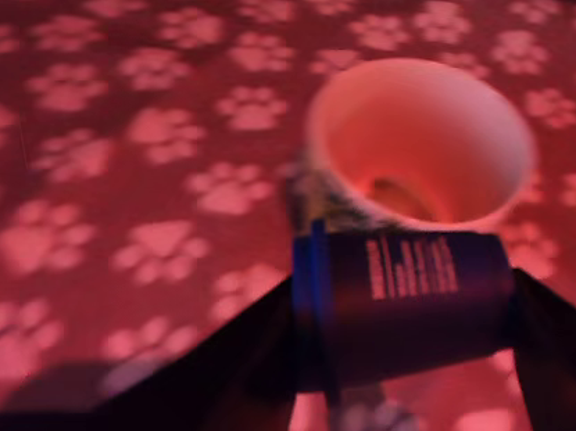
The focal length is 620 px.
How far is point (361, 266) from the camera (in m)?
0.111
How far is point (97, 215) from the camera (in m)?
0.265
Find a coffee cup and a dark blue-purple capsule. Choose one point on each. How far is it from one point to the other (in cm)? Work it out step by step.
Coffee cup: pixel (419, 143), depth ≈ 27.4 cm
Dark blue-purple capsule: pixel (403, 302), depth ≈ 11.0 cm
Difference across the image ≈ 3.3 cm
Depth difference = 27.4 - 11.0 = 16.4 cm
Total distance = sqrt(difference across the image^2 + depth difference^2) = sqrt(3.3^2 + 16.4^2) = 16.7 cm
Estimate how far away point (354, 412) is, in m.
0.232
